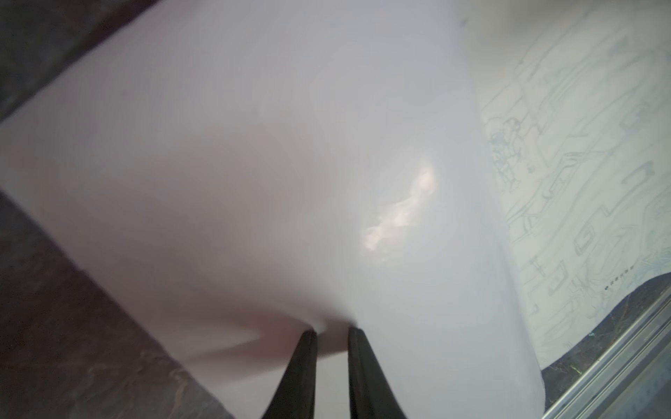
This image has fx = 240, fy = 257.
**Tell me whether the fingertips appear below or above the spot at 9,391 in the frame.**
above

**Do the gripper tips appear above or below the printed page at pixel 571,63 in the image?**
below

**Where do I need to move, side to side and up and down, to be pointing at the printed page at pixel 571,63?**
right by 4.8 inches and up by 3.8 inches

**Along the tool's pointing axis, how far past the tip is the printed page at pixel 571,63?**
3.0 inches

